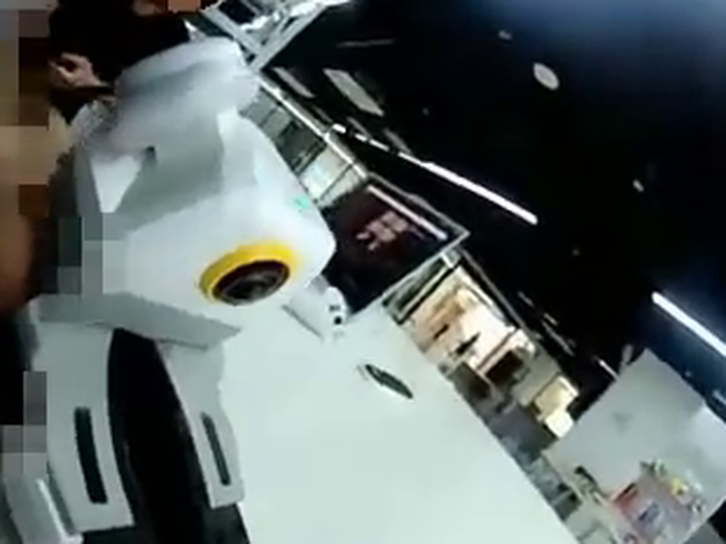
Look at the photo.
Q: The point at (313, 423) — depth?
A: Around 38.7cm
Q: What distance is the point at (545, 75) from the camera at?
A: Around 307.7cm
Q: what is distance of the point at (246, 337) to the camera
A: Around 43.8cm
